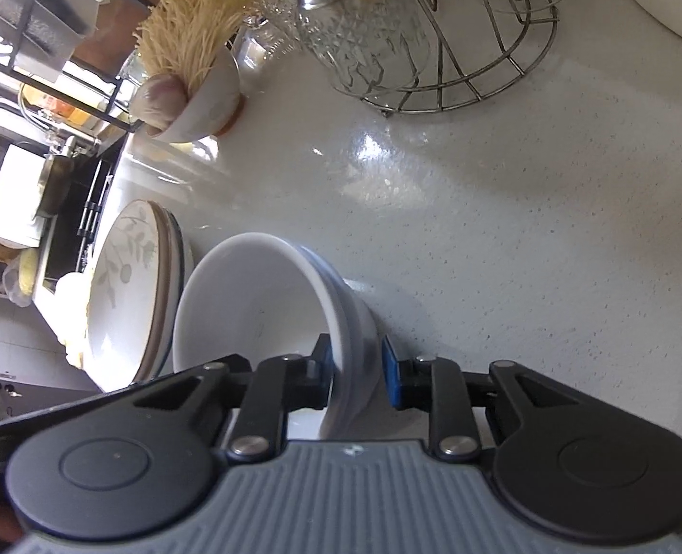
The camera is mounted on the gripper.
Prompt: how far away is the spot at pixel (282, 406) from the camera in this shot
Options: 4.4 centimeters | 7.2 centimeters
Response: 7.2 centimeters

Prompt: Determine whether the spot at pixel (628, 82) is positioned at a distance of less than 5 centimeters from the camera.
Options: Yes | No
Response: No

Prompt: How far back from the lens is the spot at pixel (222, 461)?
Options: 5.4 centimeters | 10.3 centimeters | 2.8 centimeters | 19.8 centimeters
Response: 5.4 centimeters

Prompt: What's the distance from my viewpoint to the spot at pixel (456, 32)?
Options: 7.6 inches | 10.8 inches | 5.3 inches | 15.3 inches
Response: 7.6 inches

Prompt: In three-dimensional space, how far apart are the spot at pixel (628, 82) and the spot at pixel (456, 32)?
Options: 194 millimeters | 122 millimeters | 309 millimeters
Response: 122 millimeters

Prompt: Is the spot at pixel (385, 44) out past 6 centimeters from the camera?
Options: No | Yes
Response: Yes

